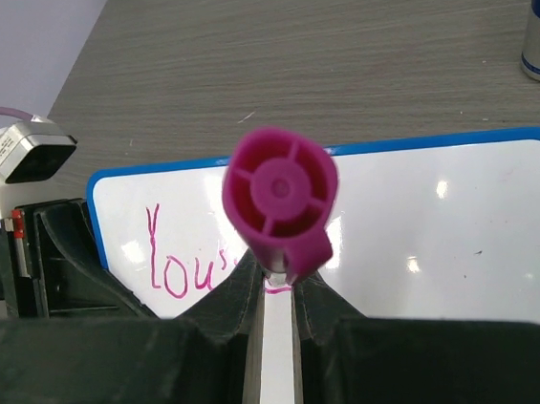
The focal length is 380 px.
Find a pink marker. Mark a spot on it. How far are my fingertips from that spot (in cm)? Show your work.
Where the fingertips would meet: at (278, 259), depth ≈ 14.9 cm
Pink marker: at (280, 179), depth ≈ 5.5 cm
Forward = object depth − fingertip depth = 5.5 − 14.9 = -9.4 cm
Right of the fingertips ≈ 0.2 cm
Down from the fingertips ≈ -2.3 cm
Straight-line distance = √(forward² + right² + down²) = √((-9.4)² + 0.2² + (-2.3)²) = 9.7 cm
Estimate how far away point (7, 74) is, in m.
0.626
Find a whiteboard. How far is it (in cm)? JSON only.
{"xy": [450, 226], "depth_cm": 19.9}
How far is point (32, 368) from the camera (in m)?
0.032
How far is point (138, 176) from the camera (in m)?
0.260
